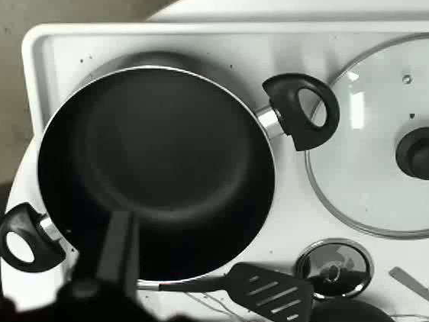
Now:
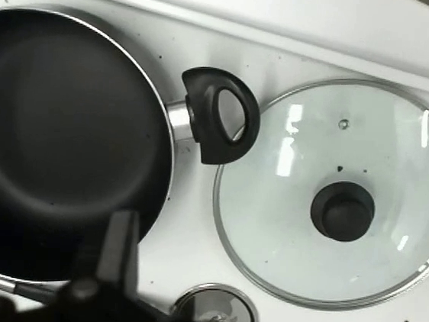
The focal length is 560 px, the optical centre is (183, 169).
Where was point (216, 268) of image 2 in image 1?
[324, 227]
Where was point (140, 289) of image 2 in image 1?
[263, 260]
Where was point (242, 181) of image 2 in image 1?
[328, 148]
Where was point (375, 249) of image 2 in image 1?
out of view
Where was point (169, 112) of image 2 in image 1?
[258, 117]
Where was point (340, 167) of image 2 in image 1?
[412, 114]
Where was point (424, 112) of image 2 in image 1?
out of view
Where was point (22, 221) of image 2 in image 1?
[151, 231]
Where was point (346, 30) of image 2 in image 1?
out of view
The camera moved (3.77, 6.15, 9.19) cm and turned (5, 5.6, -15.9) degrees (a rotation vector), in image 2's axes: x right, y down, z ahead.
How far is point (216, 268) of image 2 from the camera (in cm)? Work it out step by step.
Same point in image 1: (324, 227)
Lens distortion: small
Corrected for the turn = (324, 227) rotated by (-5, -5.6, 15.9) degrees = (242, 304)
Shift in y = 304 - 268 = 36 px
Pixels from centre = 304 - 169 = 135 px
Depth = (focal length * move down - pixels from centre * move ahead) / shift = (560 * 6.15 - 135 * 9.19) / 36 = (3444 - 1240.65) / 36 = 2203.35 / 36 = 61.2 cm
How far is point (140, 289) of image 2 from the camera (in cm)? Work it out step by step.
Same point in image 1: (263, 260)
Lens distortion: small
Corrected for the turn = (263, 260) rotated by (-5, -5.6, 15.9) degrees = (174, 321)
Shift in x = 174 - 140 = 34 px
Pixels from centre = 174 - 183 = -9 px
Depth = (focal length * move right - pixels from centre * move ahead) / shift = (560 * 3.77 - (-9) * 9.19) / 34 = (2111.2 - (-82.71)) / 34 = 2193.91 / 34 = 64.5 cm
